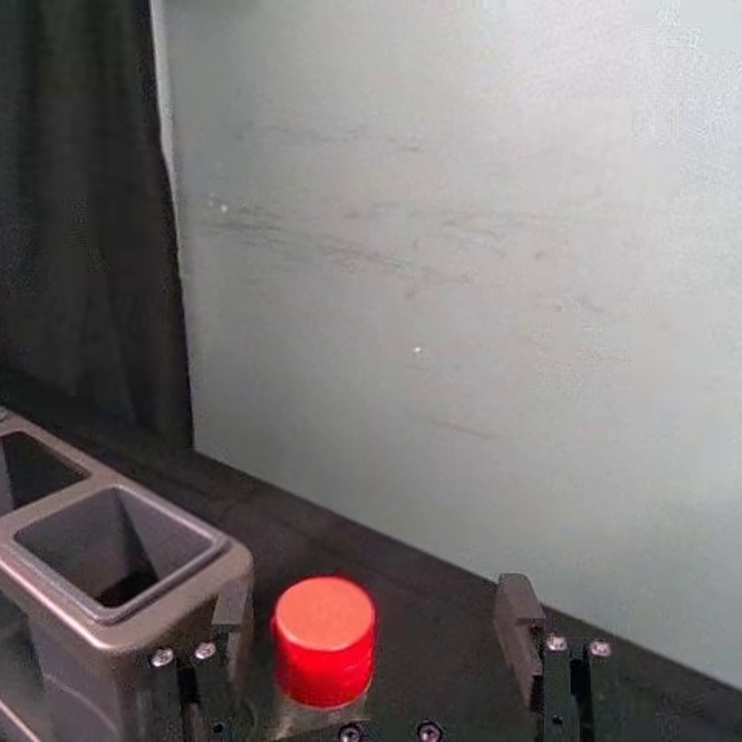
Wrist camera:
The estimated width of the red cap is 2.9 cm.
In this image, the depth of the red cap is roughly 16.6 cm.
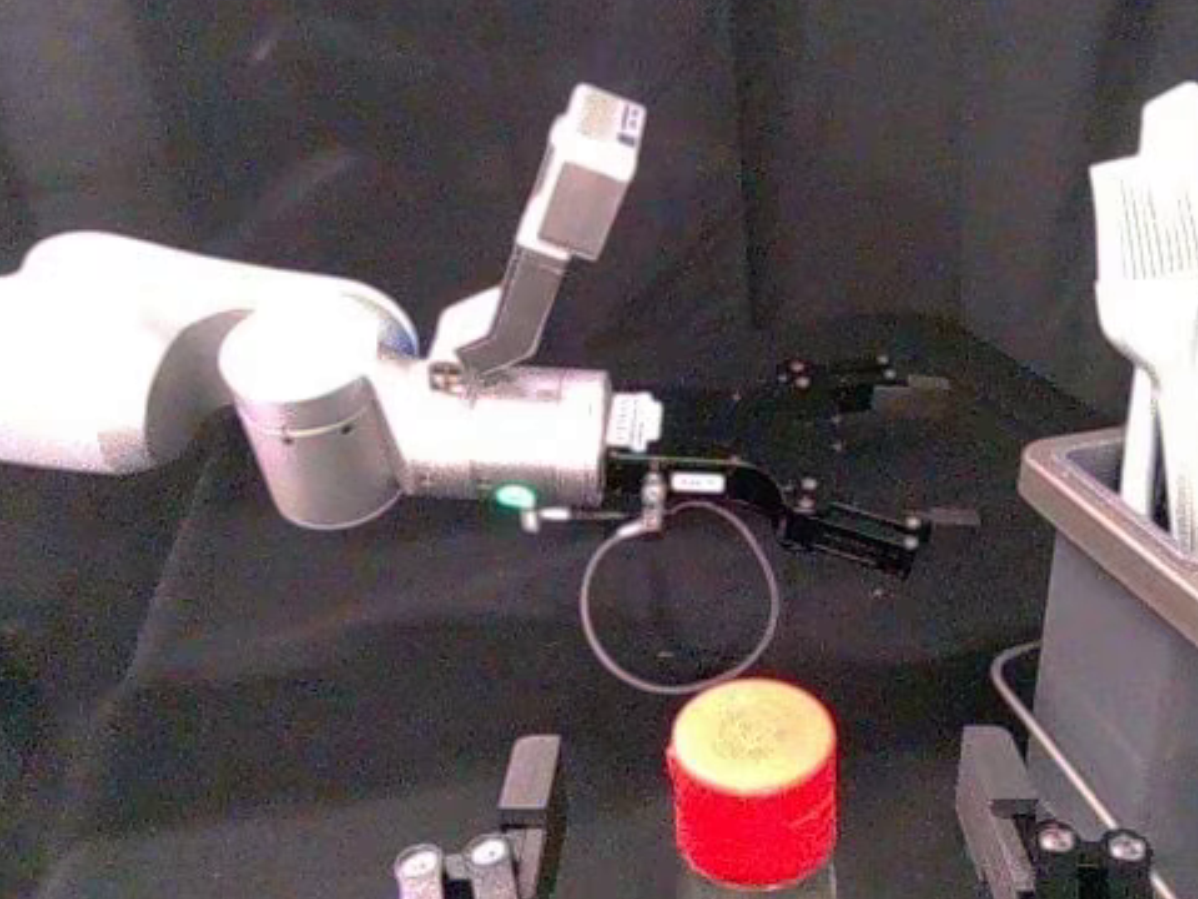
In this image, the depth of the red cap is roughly 16.0 cm.
